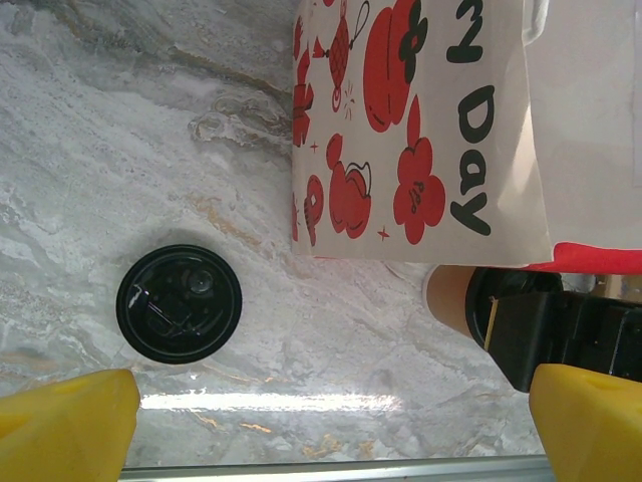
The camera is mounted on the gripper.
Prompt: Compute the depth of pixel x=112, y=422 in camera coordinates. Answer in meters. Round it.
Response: 0.08

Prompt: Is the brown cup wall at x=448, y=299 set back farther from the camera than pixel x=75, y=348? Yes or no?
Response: Yes.

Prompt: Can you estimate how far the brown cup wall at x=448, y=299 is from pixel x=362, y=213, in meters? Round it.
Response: 0.19

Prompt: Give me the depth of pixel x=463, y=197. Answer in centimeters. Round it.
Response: 11

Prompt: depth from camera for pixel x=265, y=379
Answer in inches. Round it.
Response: 13

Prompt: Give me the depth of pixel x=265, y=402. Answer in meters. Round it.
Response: 0.34

